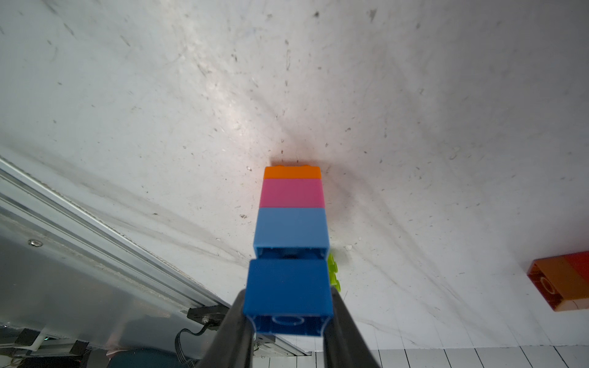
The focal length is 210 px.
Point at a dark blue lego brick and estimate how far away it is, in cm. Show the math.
Pixel: (277, 294)
Endpoints: (245, 297), (331, 297)
Span in the image = 331 − 245 = 86 px
True span ≈ 3.1 cm
Distance from the camera = focal length × true span ÷ span in the image = 210 × 3.1 ÷ 86 = 7.6 cm
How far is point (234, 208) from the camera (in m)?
0.151
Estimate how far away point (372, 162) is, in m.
0.117
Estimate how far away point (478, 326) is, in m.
0.329
